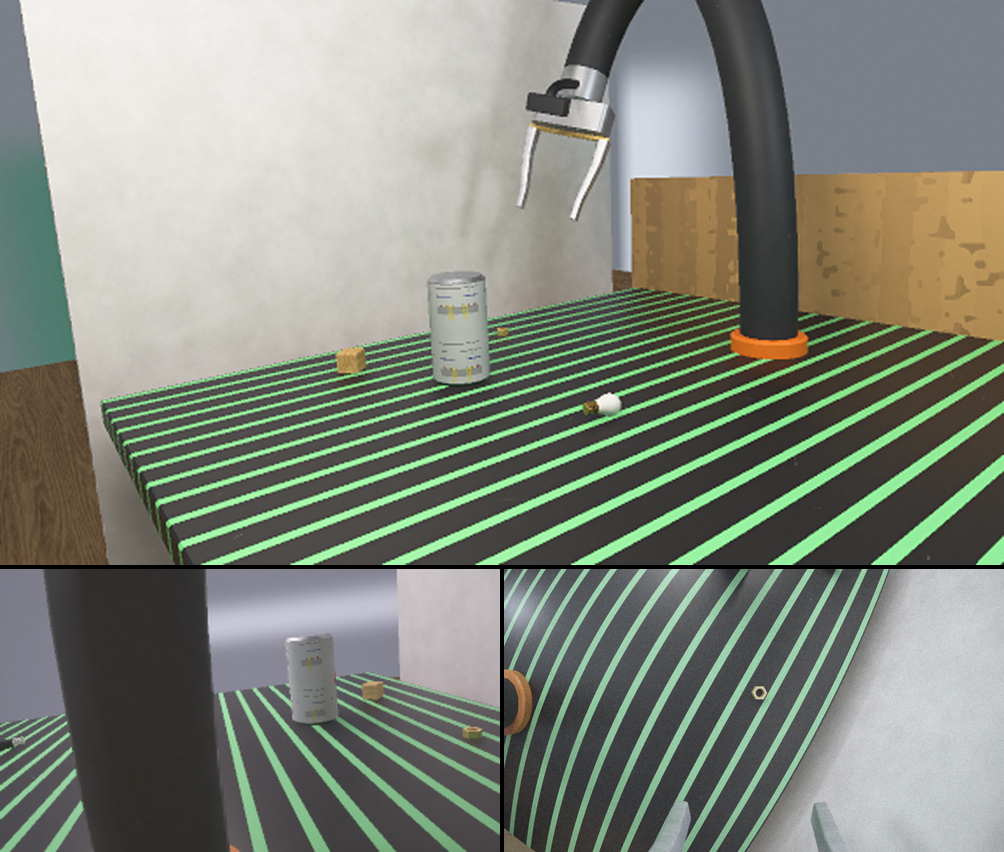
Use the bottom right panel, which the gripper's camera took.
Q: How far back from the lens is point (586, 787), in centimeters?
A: ~26.9 centimeters.
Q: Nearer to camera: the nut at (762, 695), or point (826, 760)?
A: The nut at (762, 695).
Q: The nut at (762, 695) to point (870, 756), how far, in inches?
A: ~7.1 inches.
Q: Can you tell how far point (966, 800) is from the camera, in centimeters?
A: ~16.4 centimeters.
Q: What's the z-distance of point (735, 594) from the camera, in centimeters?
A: ~29.7 centimeters.
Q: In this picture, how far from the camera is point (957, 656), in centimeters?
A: ~24.7 centimeters.
